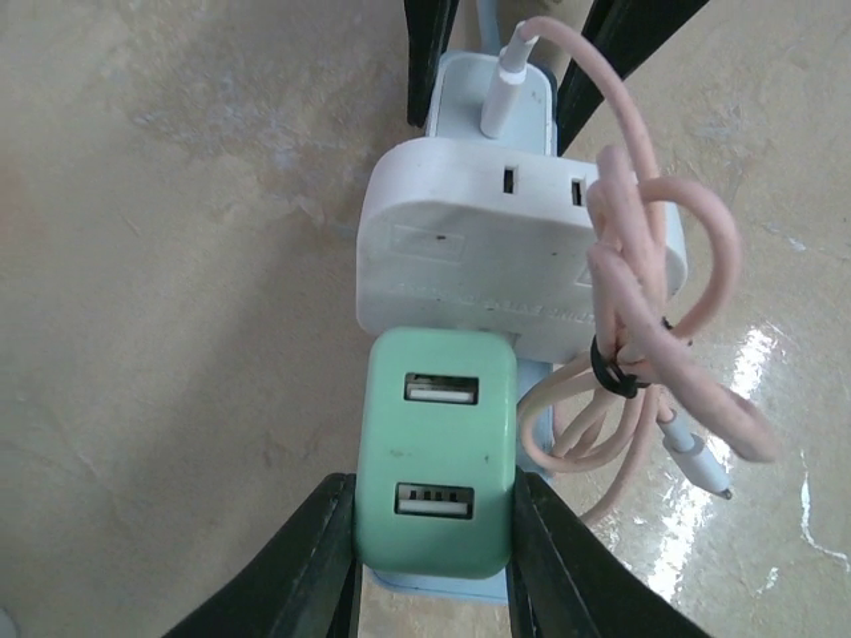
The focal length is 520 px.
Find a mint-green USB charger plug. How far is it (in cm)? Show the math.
Pixel: (435, 464)
Edges: (429, 574), (444, 330)
Size in pixels = √((444 - 429)² + (574 - 330)²) = 244 px
True size ≈ 3.9 cm
Depth = focal length × true size / size in pixels = 520 × 3.9 / 244 = 8.3 cm
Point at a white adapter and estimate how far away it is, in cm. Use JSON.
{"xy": [476, 238], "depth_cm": 9.3}
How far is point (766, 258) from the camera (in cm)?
20.1
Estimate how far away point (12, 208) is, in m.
0.191
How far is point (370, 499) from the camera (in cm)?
8.2
